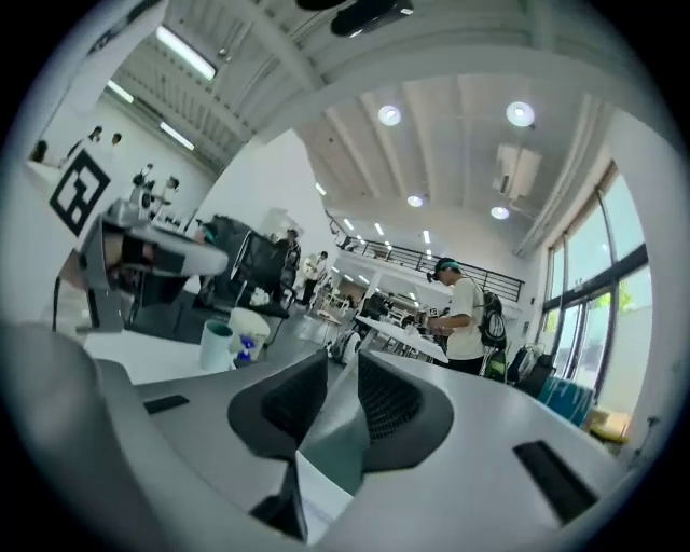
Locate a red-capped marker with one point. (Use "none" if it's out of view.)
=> none
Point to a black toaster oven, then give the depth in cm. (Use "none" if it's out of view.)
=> none
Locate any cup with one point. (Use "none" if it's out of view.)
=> (x=215, y=343)
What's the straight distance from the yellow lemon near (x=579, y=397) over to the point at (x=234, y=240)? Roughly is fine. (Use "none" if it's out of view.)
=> none
